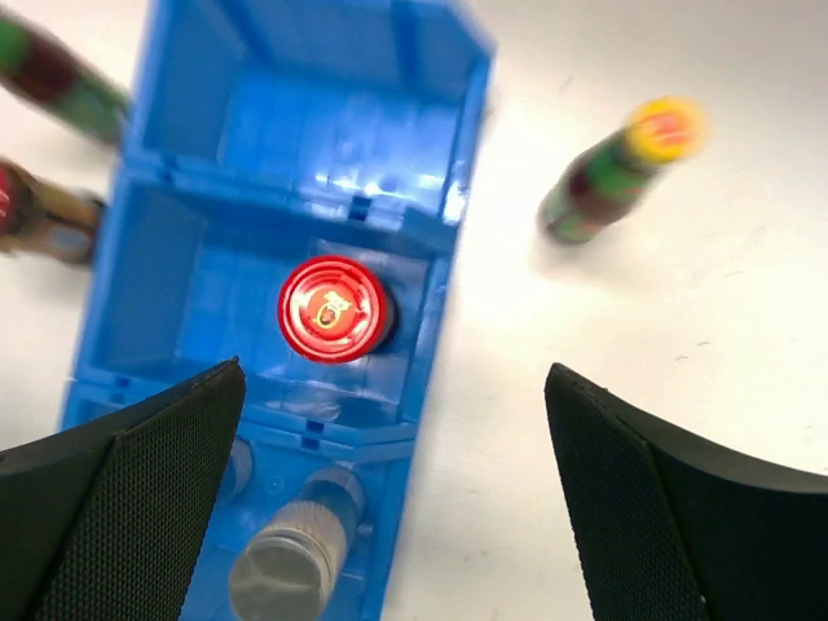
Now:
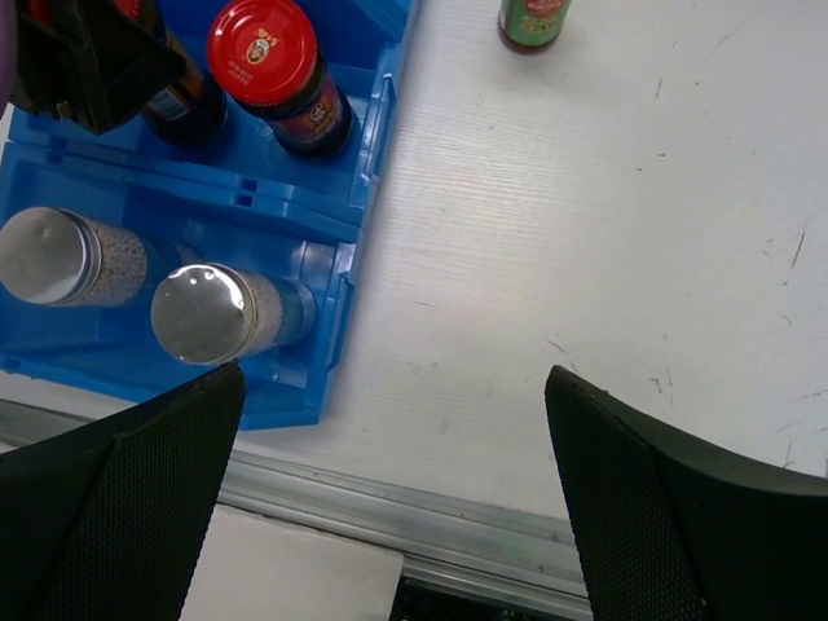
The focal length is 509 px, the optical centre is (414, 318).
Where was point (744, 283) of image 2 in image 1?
hidden
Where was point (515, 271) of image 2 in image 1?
hidden
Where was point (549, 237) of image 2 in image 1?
hidden
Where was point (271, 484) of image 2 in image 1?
out of view
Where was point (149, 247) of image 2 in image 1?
hidden
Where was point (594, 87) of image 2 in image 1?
[635, 277]
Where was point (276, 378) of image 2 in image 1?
hidden
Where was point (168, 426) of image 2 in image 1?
on the gripper
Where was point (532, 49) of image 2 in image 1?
[574, 243]
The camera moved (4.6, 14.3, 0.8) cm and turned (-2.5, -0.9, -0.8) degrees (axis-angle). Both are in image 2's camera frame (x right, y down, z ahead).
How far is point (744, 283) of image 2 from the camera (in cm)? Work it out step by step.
In image 1: hidden, so can't triangulate
Estimated depth ~ 41.1 cm
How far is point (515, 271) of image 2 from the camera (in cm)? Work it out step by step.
In image 1: hidden, so can't triangulate
Estimated depth ~ 42.5 cm
